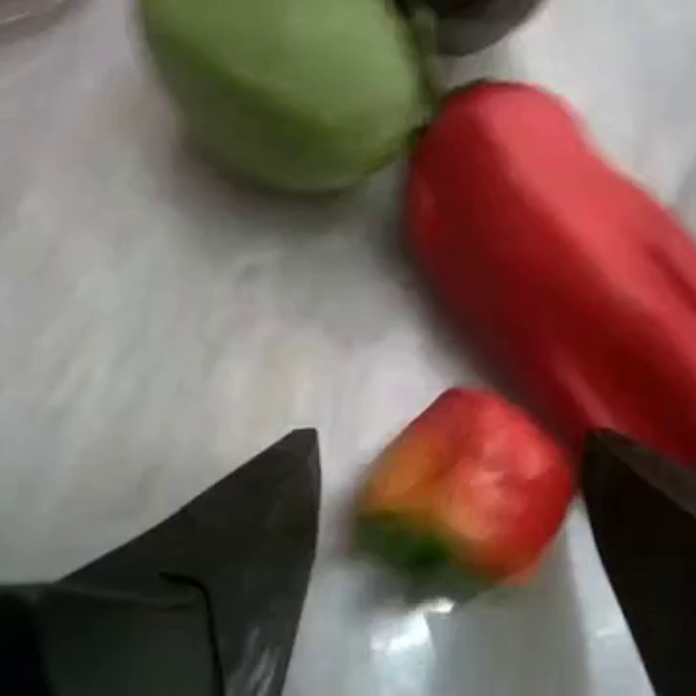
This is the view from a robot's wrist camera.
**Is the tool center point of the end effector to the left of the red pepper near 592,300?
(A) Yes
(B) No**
(A)

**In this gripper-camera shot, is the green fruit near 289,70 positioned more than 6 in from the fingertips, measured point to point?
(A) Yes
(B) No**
(B)

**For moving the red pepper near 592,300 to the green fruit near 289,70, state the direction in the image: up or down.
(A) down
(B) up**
(B)

